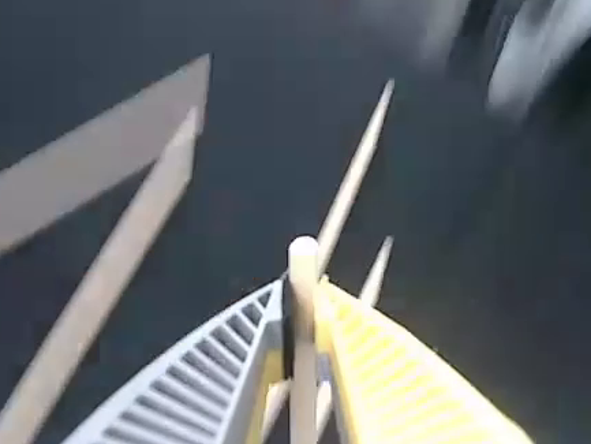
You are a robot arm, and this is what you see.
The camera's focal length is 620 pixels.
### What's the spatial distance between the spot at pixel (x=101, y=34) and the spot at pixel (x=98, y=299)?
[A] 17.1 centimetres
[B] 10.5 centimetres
[A]

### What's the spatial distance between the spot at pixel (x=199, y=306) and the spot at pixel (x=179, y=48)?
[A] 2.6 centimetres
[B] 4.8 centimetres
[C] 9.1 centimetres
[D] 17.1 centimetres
[D]

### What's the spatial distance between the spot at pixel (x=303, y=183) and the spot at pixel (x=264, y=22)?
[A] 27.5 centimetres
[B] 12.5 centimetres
[B]

